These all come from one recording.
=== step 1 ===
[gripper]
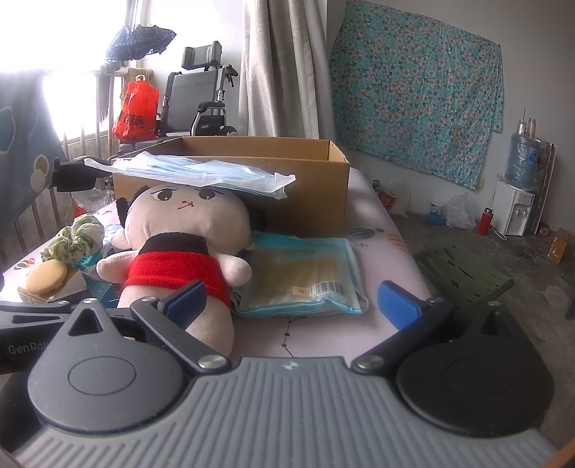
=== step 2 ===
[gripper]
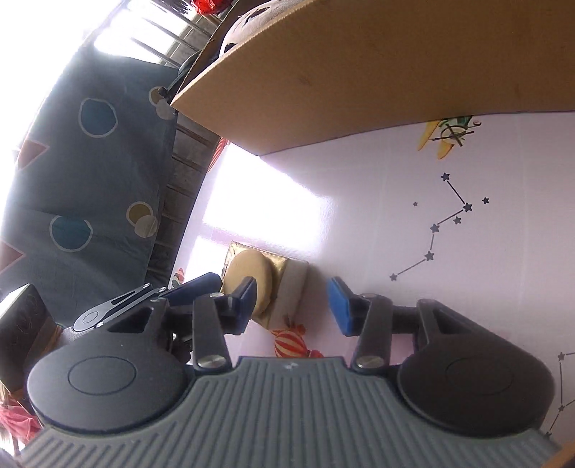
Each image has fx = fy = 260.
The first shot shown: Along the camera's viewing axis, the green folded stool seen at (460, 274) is 0.678 meters out.
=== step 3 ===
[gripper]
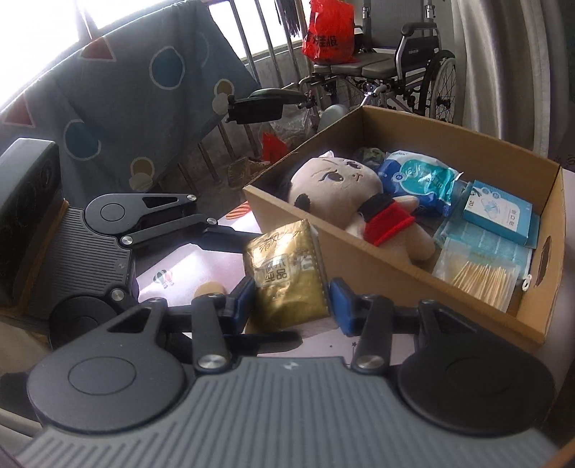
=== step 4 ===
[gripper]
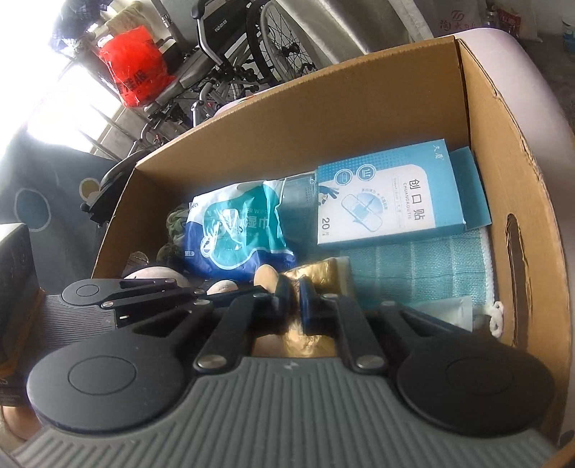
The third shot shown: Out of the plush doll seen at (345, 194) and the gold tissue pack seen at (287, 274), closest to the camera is the gold tissue pack.
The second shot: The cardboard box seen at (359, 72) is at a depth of 0.147 meters.
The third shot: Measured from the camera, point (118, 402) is 0.036 meters away.
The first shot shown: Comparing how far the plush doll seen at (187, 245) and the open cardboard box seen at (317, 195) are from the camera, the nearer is the plush doll.
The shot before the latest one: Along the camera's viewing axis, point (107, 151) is 1.063 meters out.
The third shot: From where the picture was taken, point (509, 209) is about 0.301 meters away.
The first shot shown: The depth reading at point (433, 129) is 1.591 meters.
